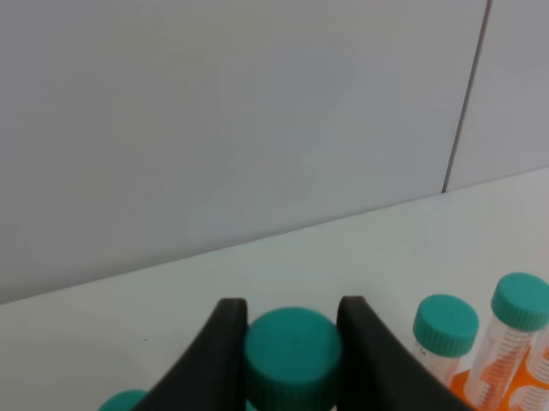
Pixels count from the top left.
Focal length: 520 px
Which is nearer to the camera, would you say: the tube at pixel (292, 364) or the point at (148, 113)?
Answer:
The tube at pixel (292, 364)
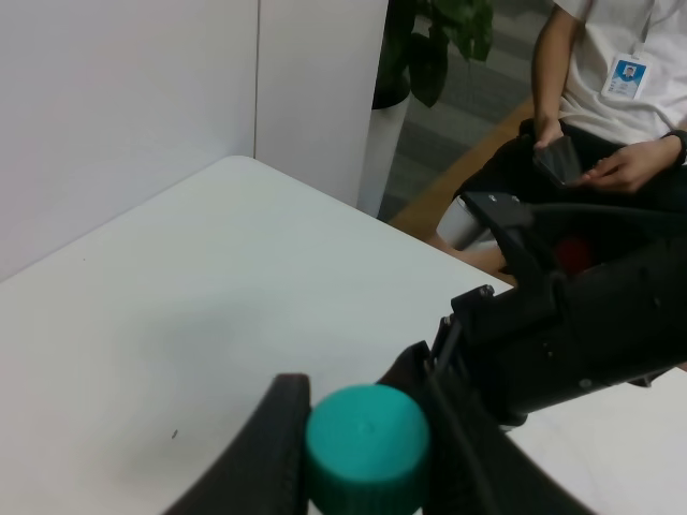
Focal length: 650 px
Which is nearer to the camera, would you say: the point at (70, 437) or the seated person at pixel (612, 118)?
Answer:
The point at (70, 437)
